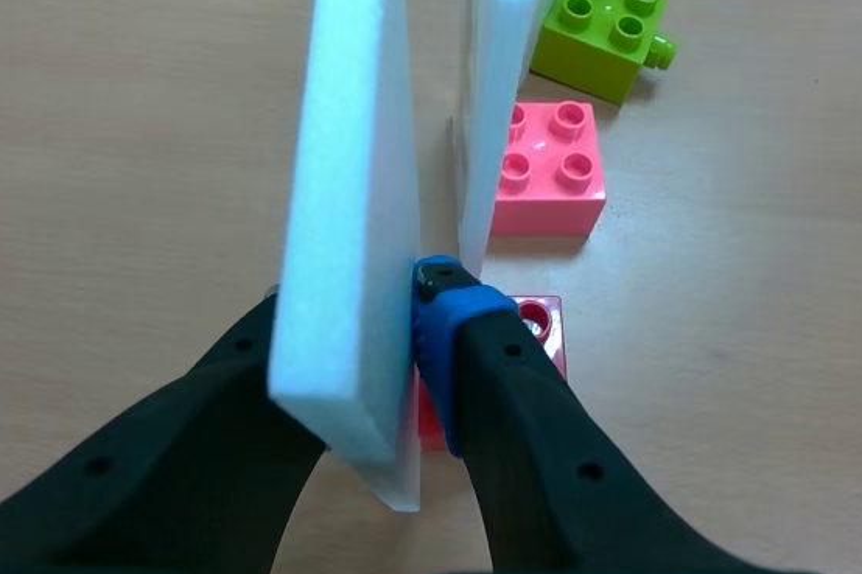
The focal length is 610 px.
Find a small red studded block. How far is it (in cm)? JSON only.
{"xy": [550, 193], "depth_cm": 15.7}
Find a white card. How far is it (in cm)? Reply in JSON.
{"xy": [339, 361], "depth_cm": 5.9}
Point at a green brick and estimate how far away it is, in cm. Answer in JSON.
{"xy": [598, 35], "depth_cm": 18.1}
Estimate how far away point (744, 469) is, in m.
0.155
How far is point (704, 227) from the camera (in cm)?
18.3
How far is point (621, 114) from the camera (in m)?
0.198
